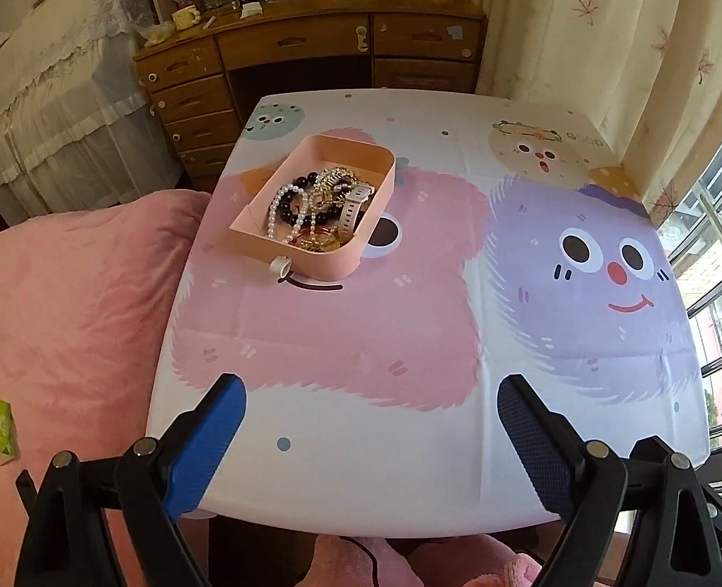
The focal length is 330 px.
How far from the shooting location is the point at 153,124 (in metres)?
1.048

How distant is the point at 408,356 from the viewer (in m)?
0.304

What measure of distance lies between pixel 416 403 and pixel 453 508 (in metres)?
0.103

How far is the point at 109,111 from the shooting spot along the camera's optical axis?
2.723ft

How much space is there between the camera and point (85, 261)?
54.7 centimetres

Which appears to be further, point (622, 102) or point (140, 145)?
point (140, 145)

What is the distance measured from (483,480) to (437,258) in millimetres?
230

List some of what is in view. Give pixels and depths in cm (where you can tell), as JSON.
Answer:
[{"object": "pink tray", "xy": [348, 256], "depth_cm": 32.2}, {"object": "table", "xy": [424, 462], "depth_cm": 25.8}, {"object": "small white ring", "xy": [279, 265]}]

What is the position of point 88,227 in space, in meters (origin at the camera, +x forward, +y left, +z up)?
(0.601, 0.668, 0.156)

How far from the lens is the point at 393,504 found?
9.53 inches

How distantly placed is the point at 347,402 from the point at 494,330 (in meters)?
0.158

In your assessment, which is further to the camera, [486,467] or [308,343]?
[308,343]

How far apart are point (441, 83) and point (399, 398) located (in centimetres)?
103.4

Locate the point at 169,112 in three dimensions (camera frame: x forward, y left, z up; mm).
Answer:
(987, 740, 690)

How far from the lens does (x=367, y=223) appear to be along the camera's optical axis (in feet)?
1.115

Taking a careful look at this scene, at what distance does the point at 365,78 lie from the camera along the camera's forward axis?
3.048 ft

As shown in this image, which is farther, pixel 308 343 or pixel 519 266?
pixel 519 266

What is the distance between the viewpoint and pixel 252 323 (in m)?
0.328
